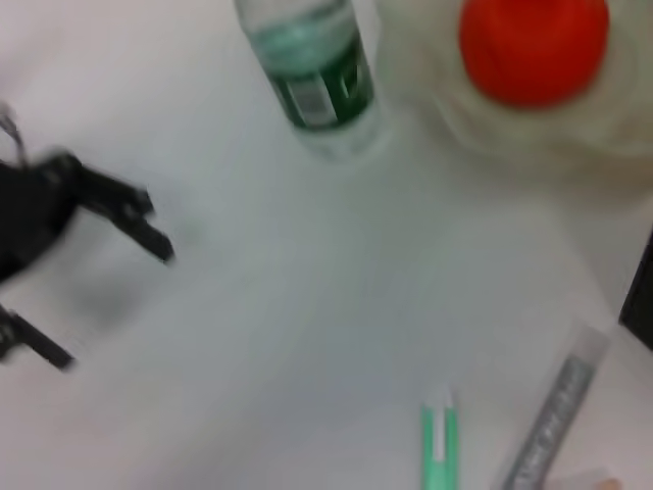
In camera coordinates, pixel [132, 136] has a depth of 0.431 metres.
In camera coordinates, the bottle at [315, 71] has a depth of 0.328 metres.
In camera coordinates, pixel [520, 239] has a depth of 0.328 metres.
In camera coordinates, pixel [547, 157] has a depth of 0.347 metres.
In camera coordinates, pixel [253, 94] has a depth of 0.423 metres.
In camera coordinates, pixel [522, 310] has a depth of 0.310 metres.
